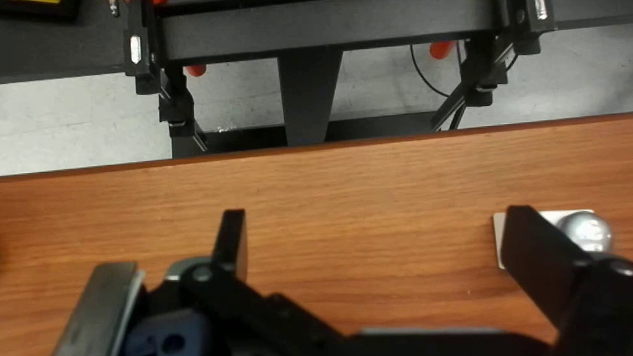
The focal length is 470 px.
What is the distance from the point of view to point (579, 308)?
0.096 m

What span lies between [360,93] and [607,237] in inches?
35.20

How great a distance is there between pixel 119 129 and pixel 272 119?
36.0cm

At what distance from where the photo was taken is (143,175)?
32.3 centimetres

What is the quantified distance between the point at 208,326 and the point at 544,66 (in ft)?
3.934

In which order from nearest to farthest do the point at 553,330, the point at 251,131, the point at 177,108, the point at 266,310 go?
the point at 266,310, the point at 553,330, the point at 177,108, the point at 251,131

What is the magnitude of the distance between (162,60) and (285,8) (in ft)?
0.330

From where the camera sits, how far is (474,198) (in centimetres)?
32.4

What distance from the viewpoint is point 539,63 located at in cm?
113.1

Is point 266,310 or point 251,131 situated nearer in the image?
point 266,310

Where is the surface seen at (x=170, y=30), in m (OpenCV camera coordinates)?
(-0.110, -0.111, 0.352)

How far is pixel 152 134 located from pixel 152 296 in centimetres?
104.2

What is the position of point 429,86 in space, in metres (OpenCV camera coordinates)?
(0.260, -0.212, 1.111)

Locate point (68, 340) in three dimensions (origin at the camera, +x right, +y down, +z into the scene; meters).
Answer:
(-0.048, 0.031, 0.089)

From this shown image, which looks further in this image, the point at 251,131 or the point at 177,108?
the point at 251,131

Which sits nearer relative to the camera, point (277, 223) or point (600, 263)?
point (600, 263)

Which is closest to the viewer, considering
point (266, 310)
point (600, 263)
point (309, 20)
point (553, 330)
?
point (266, 310)

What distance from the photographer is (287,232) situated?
31.8cm

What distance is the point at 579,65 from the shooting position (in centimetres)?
112.9

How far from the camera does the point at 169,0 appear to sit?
0.344 metres

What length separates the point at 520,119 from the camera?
1103 mm

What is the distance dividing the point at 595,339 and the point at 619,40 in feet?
4.216

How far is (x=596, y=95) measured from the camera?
111.4 centimetres
